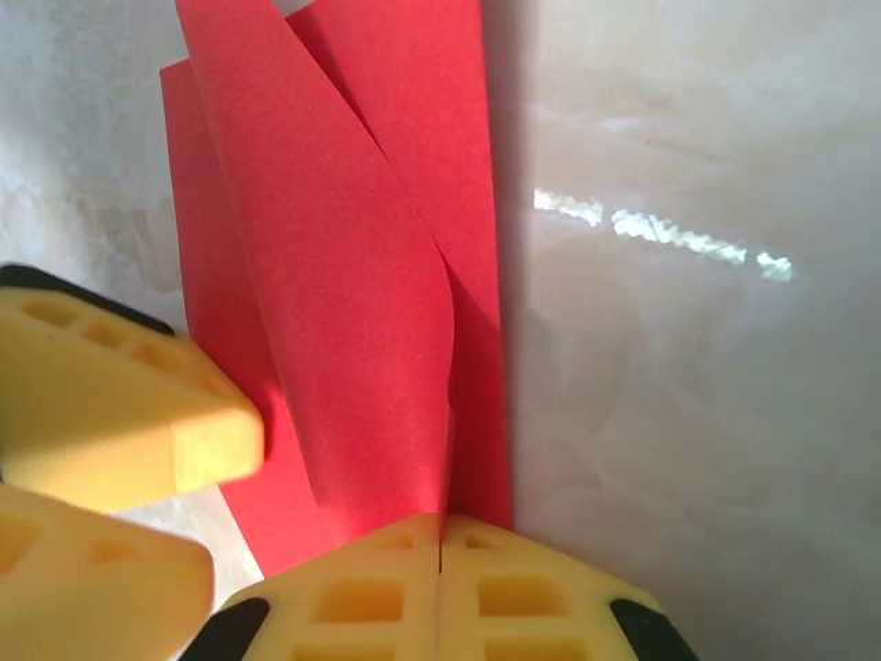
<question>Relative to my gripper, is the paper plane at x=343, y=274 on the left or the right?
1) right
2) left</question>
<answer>2</answer>
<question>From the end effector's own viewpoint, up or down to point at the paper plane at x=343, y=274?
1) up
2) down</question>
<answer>1</answer>
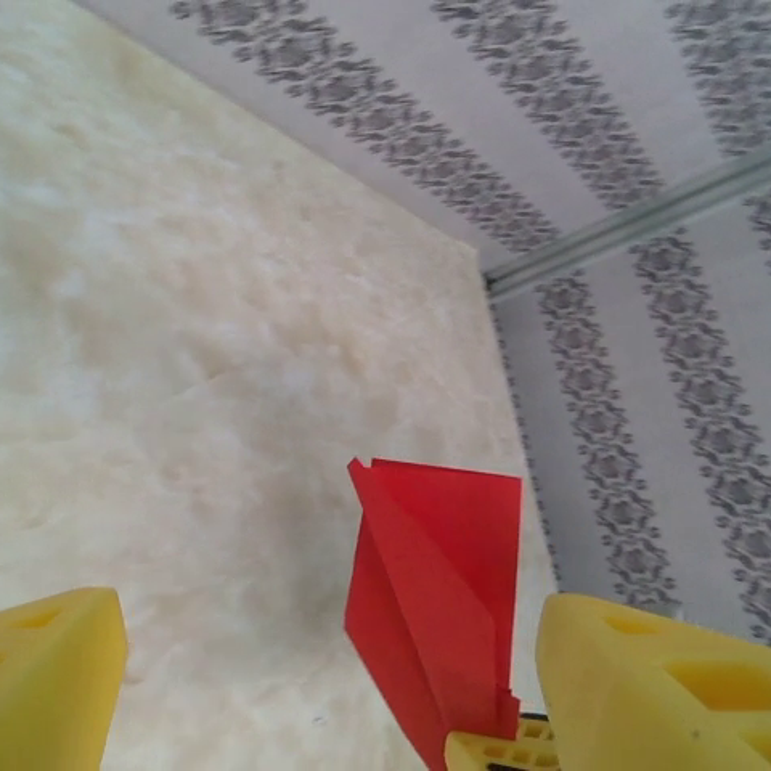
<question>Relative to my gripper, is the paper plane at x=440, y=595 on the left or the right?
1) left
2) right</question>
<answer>2</answer>
